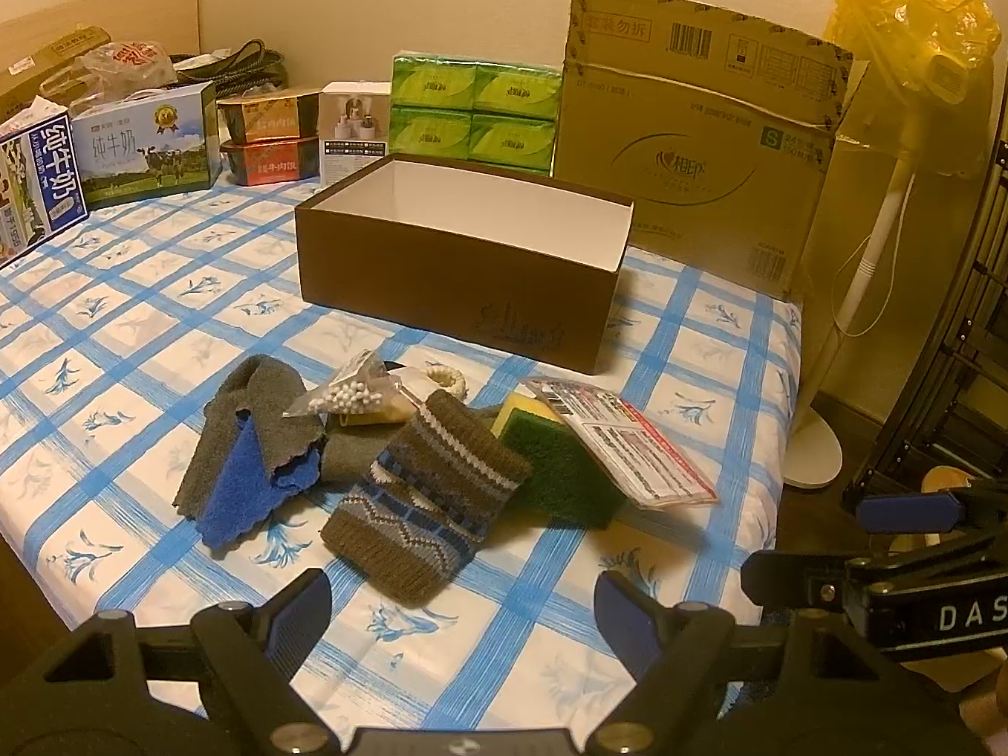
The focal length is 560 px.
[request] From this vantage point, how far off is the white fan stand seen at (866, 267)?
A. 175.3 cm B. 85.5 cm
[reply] B
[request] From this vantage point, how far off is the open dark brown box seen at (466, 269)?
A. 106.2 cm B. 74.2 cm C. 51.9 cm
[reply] C
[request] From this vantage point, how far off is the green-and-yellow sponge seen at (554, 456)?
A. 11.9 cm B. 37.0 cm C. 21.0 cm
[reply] B
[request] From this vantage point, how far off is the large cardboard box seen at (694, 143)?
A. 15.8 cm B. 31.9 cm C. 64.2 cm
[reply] C
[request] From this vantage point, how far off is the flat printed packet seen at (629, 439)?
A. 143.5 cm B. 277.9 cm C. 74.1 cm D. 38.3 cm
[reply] D
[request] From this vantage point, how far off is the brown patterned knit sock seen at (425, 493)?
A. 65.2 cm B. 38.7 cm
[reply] B
